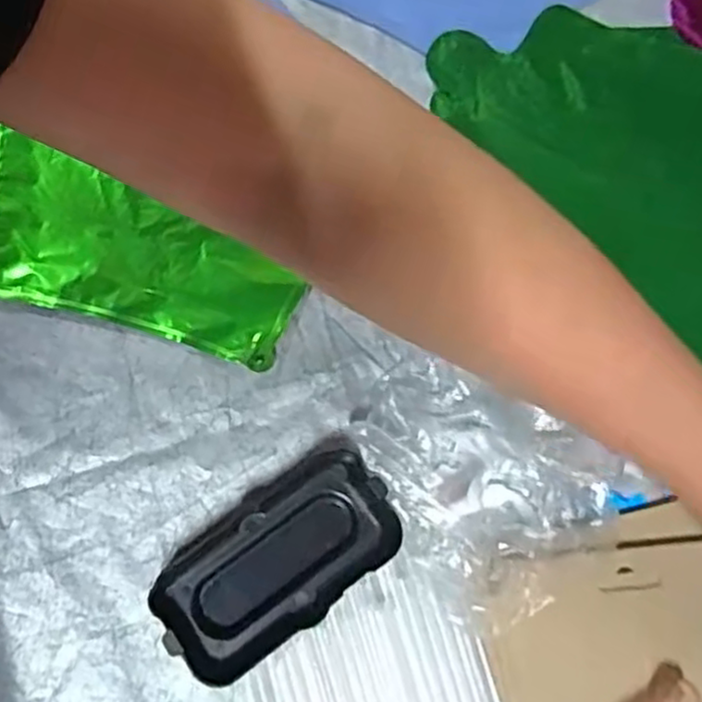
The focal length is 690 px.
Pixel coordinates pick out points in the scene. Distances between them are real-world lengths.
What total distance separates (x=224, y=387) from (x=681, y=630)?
10.21 inches

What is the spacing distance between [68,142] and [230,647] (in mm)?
222

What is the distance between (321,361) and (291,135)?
162mm

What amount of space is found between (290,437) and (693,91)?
0.31 meters

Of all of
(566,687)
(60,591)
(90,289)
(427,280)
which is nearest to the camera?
(427,280)

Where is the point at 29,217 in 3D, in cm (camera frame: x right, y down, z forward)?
(-17.8, -7.4, 35.0)

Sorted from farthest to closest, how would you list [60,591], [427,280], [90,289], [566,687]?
1. [566,687]
2. [90,289]
3. [60,591]
4. [427,280]

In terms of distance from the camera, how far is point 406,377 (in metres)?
0.37

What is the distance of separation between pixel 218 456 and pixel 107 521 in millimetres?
61

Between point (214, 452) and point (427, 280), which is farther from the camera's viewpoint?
point (214, 452)

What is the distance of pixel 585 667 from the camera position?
0.41 metres

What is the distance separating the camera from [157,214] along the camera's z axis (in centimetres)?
36.7

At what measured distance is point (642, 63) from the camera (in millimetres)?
435

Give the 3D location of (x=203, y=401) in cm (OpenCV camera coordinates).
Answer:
(-7.6, 2.5, 34.4)

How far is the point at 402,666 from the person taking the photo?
1.068 ft

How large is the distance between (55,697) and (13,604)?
4.3cm

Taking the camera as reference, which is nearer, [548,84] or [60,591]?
[60,591]

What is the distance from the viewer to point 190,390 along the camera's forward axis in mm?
344

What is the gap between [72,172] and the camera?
36.3cm

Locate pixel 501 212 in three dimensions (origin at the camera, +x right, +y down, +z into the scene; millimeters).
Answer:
(48, -48, 241)

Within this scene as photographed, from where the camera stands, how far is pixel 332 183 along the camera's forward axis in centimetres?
23.0

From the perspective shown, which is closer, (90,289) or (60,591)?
(60,591)

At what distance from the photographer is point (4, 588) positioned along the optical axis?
306 millimetres
